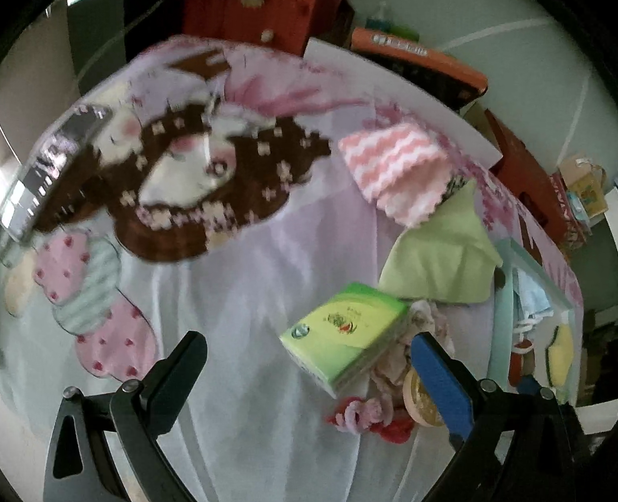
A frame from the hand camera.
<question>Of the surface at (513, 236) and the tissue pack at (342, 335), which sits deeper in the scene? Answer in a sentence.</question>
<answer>Checking the surface at (513, 236) against the tissue pack at (342, 335), the farther from the camera turns out to be the surface at (513, 236).</answer>
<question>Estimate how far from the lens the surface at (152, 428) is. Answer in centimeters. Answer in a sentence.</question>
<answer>The estimated depth of the surface at (152, 428) from the camera is 5.1 centimeters.</answer>
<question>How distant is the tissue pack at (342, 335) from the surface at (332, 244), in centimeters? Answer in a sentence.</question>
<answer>In the real scene, the surface at (332, 244) and the tissue pack at (342, 335) are separated by 7.6 centimeters, point to point.</answer>
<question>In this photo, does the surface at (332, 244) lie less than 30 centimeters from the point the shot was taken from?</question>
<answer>Yep.</answer>
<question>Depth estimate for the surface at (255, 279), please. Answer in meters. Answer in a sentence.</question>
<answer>Measured from the camera, the surface at (255, 279) is 0.155 meters away.</answer>
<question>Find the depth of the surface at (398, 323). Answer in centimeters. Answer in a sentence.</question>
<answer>The surface at (398, 323) sits 12.5 centimeters from the camera.</answer>
